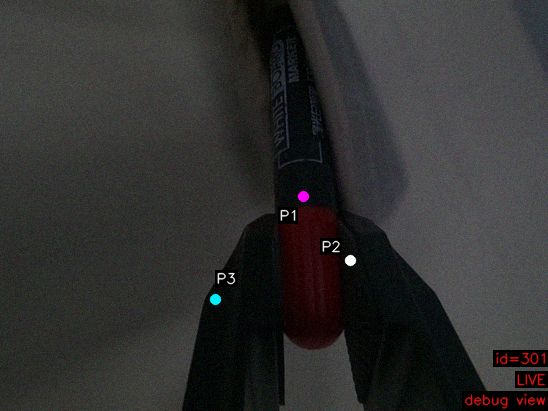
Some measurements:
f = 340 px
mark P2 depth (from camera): 75 millimetres
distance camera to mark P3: 66 millimetres
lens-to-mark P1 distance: 89 millimetres
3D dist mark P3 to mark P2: 31 millimetres
